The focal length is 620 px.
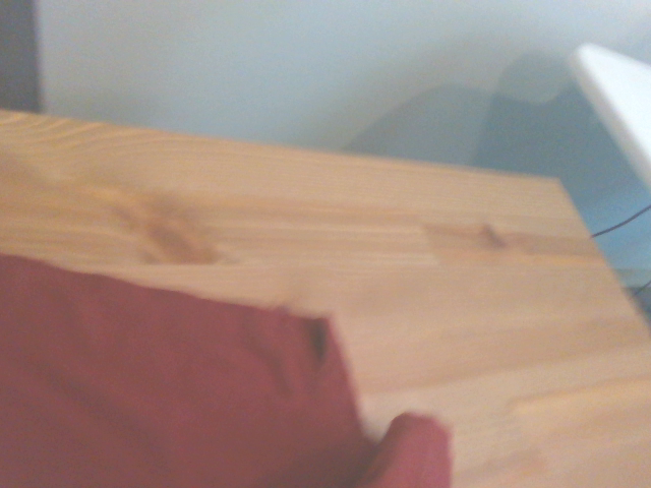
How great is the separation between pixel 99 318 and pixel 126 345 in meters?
0.010

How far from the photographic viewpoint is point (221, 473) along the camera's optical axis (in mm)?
158

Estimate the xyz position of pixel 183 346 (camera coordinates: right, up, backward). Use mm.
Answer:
(-40, -29, -173)

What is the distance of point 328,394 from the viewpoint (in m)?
0.184

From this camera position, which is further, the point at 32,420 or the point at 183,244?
the point at 183,244

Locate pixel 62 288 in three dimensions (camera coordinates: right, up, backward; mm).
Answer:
(-72, -12, -170)

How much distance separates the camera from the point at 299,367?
0.609ft

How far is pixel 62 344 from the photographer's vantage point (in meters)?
0.160

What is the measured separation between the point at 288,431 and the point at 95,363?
0.055 m

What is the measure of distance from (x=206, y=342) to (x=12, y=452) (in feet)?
0.182

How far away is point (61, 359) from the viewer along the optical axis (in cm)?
15.7

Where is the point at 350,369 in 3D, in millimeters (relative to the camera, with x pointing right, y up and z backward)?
(8, -40, -195)

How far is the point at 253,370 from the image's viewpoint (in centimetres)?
17.8

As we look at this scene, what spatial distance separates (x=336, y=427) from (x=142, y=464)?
56mm

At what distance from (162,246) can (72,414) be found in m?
0.064

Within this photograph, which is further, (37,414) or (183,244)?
(183,244)

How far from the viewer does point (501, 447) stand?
20.2 centimetres

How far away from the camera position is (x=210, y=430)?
0.163 meters

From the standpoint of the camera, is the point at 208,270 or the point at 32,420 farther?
the point at 208,270

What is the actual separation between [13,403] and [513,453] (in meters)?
0.148

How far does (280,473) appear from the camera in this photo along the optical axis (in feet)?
0.543
